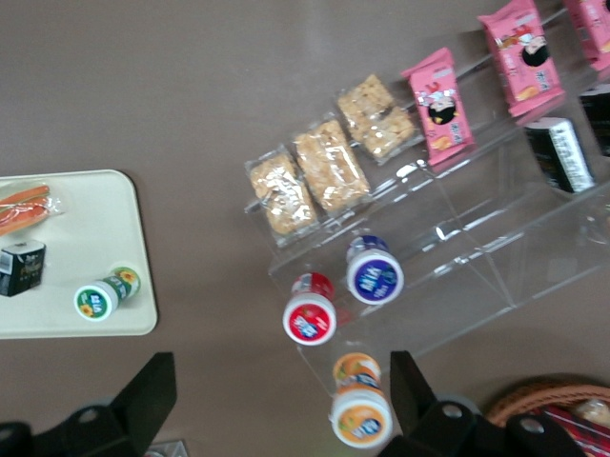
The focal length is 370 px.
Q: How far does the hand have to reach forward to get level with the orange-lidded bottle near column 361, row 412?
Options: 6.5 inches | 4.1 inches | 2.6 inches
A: 6.5 inches
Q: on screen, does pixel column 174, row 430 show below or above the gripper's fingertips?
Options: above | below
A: below
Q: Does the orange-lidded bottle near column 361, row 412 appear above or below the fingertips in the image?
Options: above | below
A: below
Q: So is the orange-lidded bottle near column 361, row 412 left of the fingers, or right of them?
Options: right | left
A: right
